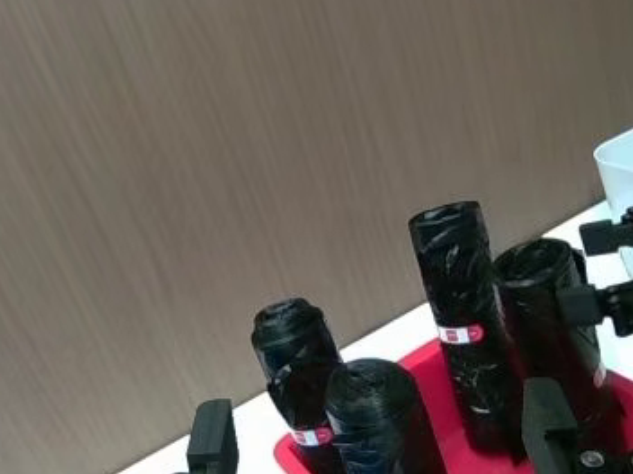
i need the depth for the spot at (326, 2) 559 mm.
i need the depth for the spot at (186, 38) 522 mm.
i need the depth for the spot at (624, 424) 389 mm.
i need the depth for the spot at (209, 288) 582 mm.
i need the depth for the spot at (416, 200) 643 mm.
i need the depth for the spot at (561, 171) 707 mm.
